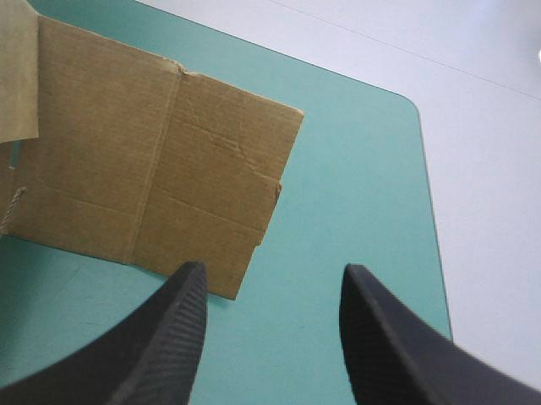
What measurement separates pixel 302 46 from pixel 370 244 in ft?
1.01

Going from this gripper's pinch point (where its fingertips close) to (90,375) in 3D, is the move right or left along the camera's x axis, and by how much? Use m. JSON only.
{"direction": "left", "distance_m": 0.029}

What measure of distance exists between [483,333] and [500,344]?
1.8 cm

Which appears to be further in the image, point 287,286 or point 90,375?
point 287,286

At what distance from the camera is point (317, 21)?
63.7 centimetres

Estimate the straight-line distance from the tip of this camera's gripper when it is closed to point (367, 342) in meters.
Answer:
0.03

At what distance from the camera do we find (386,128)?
53.4cm

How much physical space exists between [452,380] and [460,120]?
0.59m

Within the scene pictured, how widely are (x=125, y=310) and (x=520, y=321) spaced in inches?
14.76

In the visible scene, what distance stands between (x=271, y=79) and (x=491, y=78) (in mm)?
403

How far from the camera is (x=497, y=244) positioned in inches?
18.62

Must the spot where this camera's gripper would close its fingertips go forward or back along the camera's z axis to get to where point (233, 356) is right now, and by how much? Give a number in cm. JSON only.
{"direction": "forward", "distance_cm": 19.2}

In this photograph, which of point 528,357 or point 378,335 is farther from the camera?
point 528,357

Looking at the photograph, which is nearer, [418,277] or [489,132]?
[418,277]

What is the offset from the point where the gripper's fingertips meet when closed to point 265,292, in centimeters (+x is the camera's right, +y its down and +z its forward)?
(-0.5, 6.0, 23.0)

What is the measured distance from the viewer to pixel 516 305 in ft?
1.41

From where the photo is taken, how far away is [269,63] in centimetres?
54.0

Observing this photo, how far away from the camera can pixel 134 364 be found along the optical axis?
0.230ft

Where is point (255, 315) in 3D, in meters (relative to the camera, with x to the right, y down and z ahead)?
(-0.011, 0.108, 0.338)

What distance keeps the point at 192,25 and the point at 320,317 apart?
1.281 feet

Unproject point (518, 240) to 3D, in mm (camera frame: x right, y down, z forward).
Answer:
(287, 67, 486)

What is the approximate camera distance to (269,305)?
1.136 feet

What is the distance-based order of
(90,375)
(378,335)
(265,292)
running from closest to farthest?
1. (90,375)
2. (378,335)
3. (265,292)

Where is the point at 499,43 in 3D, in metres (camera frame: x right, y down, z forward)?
(0.426, -0.260, 0.784)

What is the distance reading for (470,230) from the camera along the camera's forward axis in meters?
0.47

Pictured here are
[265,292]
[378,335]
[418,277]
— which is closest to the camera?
[378,335]

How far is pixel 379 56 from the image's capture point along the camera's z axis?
633mm
